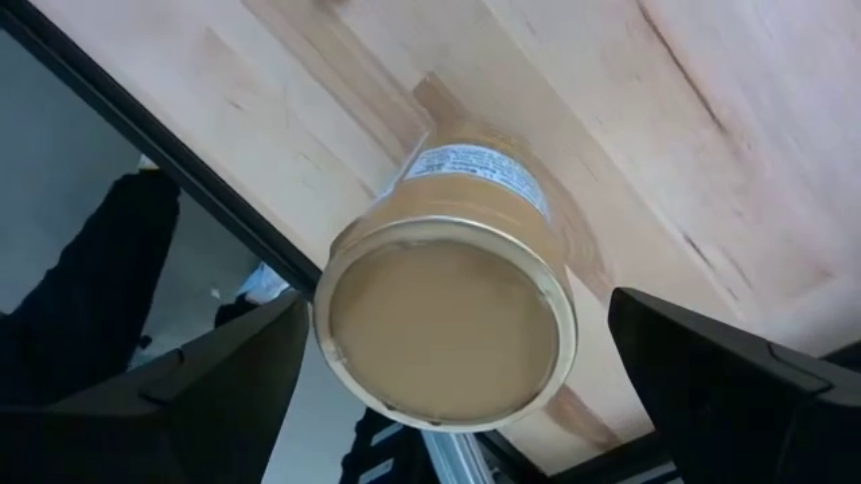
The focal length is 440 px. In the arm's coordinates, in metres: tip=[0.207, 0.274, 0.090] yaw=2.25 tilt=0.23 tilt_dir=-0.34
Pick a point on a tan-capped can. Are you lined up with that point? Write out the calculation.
Tan-capped can: at (447, 324)
Spot straight below the gripper: (470, 312)
Offset right in the image ≈ -0.004 m
Offset up in the image ≈ 0.006 m (measured in the arm's xy plane; from this camera angle, the point appears below the landing spot)
Image right, in the arm's axes = (cos(yaw), sin(yaw)) = (cos(2.25), sin(2.25)) = (-0.628, 0.778)
Image up, in the arm's axes = (-sin(yaw), cos(yaw)) = (-0.778, -0.628)
Move = offset right · image right + offset up · image up = -0.004 · (-0.628, 0.778) + 0.006 · (-0.778, -0.628) = (-0.002, -0.007) m
Target = tip + move = (0.207, 0.274) + (-0.002, -0.007) = (0.205, 0.267) m
Distance to move = √((-0.002)² + (-0.007)²) = 0.007 m
Lined up (within 0.02 m)? 0.007 < 0.02, so yes
